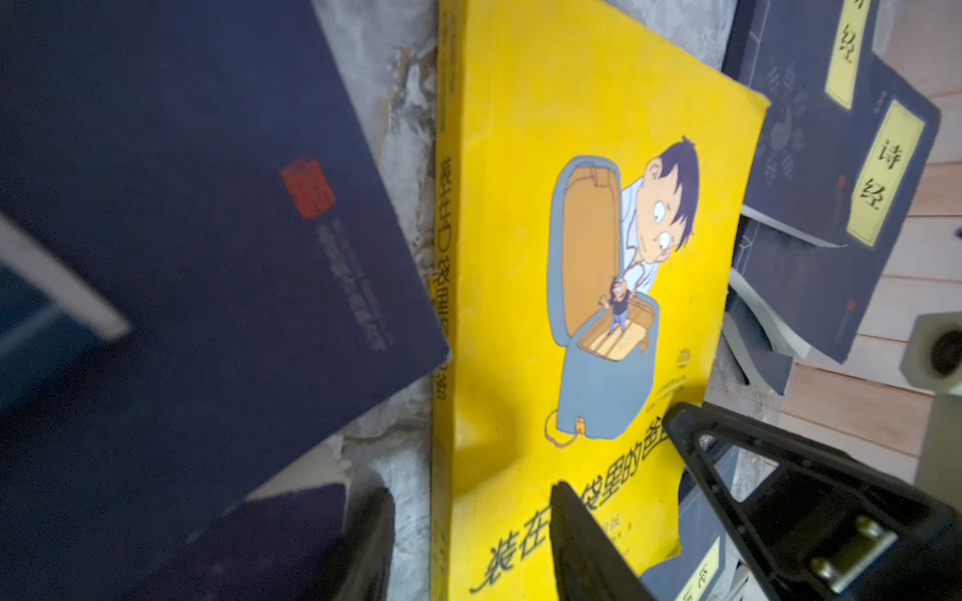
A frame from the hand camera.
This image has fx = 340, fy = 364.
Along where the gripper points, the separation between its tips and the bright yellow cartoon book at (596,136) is 0.044 meters.
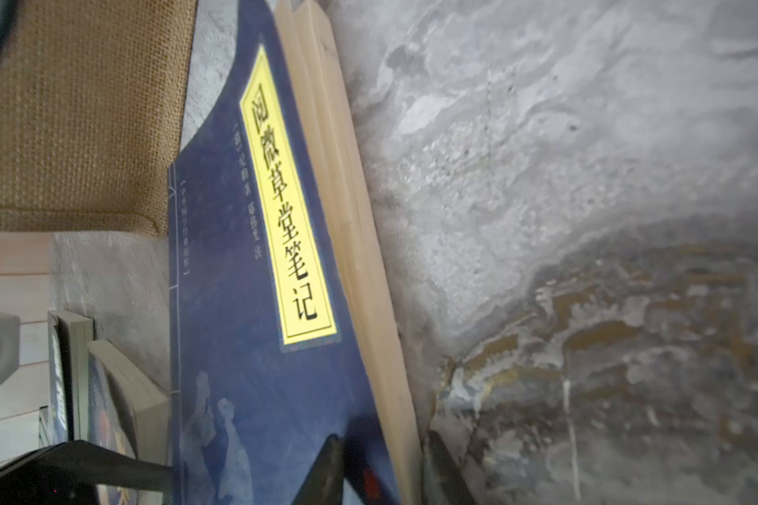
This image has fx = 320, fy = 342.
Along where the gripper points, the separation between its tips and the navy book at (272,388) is 0.025 meters.
